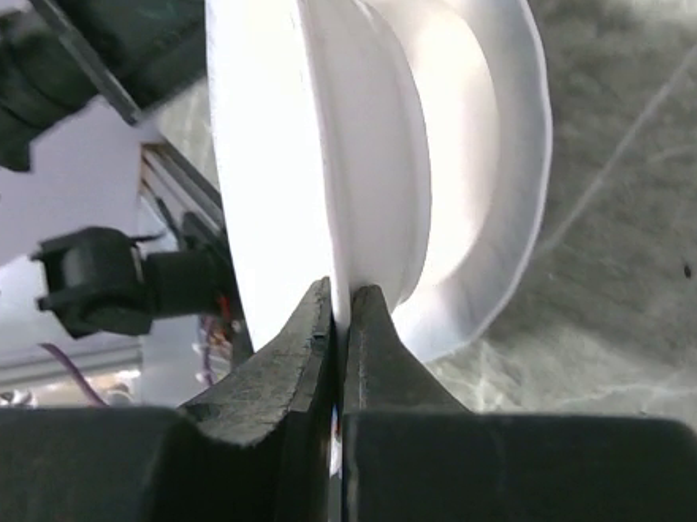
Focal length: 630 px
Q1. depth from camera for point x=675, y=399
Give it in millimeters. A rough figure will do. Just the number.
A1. 225

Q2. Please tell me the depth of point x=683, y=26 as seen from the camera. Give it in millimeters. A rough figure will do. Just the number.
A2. 206

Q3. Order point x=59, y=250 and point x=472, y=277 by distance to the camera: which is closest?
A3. point x=472, y=277

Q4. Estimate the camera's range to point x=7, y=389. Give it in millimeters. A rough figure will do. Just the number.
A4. 792

